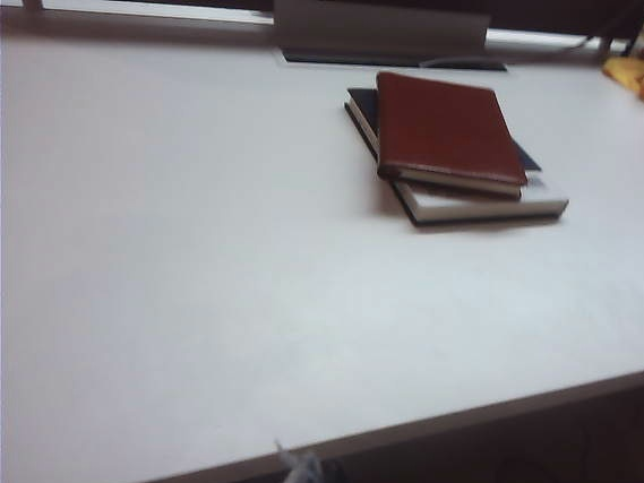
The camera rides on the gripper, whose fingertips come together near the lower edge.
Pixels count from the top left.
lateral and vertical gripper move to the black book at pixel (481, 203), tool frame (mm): 113 right, 105 down
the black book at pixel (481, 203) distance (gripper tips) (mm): 439
